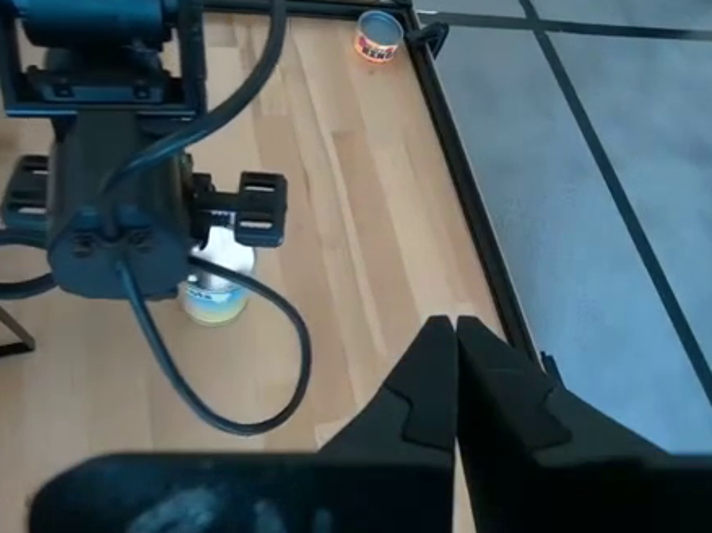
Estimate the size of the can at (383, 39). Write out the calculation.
True size ~ 6.0 cm
Edges: (358, 27), (397, 46)
Size in pixels = sqrt((397 - 358)**2 + (46 - 27)**2) = 43 px
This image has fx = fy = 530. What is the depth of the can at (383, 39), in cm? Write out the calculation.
Depth = focal length * true size / size in pixels = 530 * 6.0 / 43 = 74.0 cm
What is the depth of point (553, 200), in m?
1.914
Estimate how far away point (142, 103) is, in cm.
24.9
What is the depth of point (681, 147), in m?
2.310
